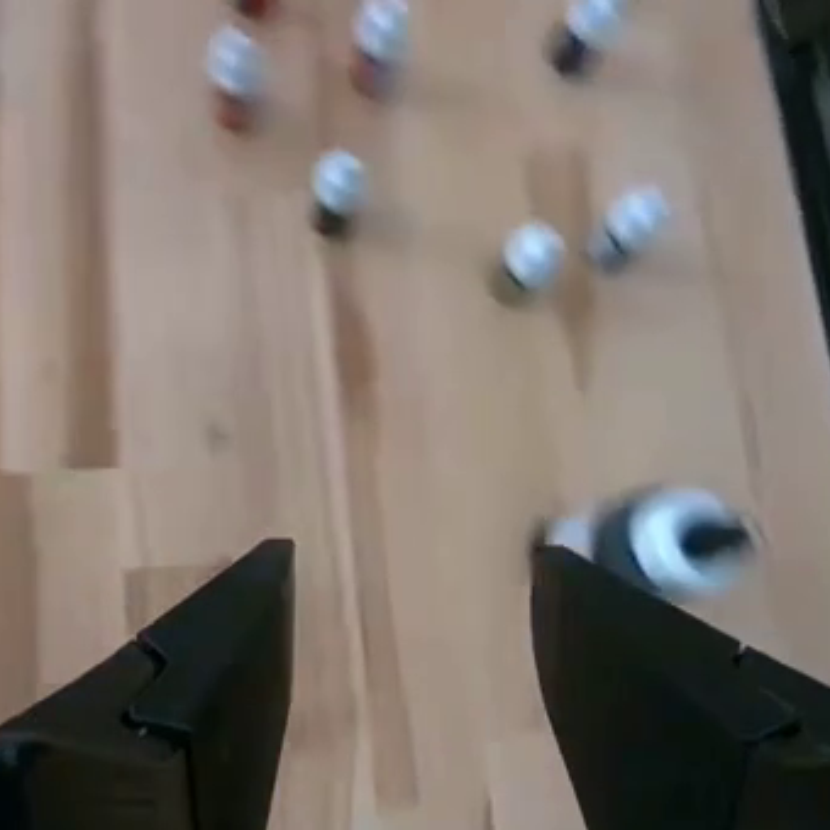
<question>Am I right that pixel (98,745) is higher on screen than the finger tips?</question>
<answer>no</answer>
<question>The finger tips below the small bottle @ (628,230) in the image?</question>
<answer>yes</answer>
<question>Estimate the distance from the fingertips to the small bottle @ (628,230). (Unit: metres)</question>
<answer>0.253 metres</answer>
